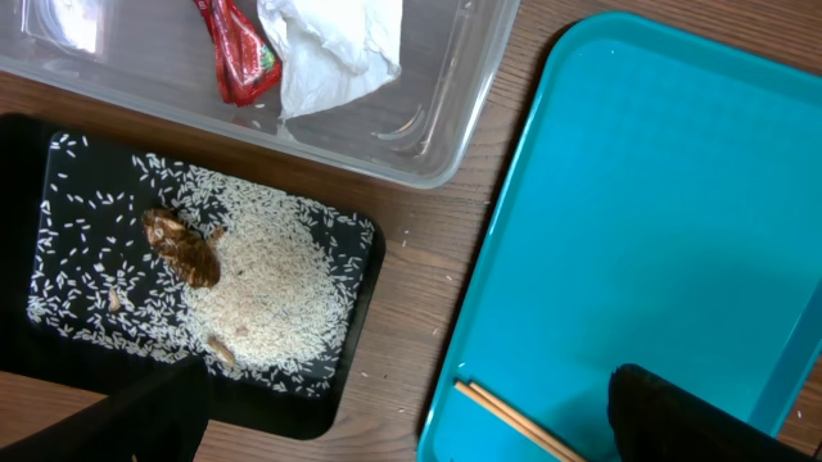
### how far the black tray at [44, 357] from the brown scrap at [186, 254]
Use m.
0.155 meters

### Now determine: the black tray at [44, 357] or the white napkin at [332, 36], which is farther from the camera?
The black tray

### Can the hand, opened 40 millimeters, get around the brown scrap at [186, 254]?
Yes

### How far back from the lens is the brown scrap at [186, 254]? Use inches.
12.0 inches

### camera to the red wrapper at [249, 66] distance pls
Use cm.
27.6 centimeters

